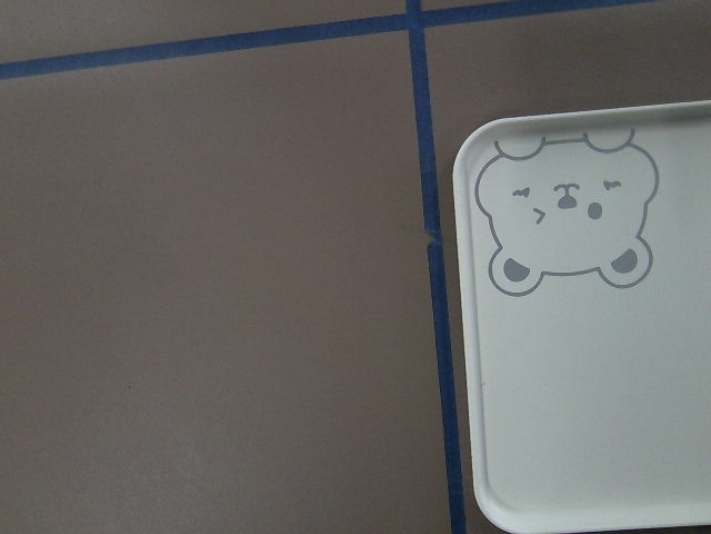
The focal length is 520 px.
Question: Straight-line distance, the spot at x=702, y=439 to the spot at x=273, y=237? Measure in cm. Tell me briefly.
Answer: Approximately 30.4 cm.

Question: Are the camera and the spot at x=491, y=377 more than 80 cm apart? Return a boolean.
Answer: False

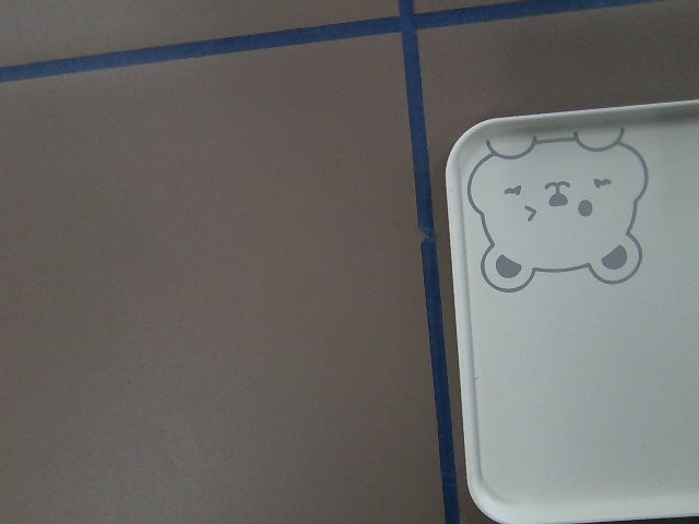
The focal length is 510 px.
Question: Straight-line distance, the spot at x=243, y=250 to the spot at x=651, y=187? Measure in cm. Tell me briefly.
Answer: Approximately 26.2 cm.

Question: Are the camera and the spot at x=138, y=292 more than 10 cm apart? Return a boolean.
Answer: True

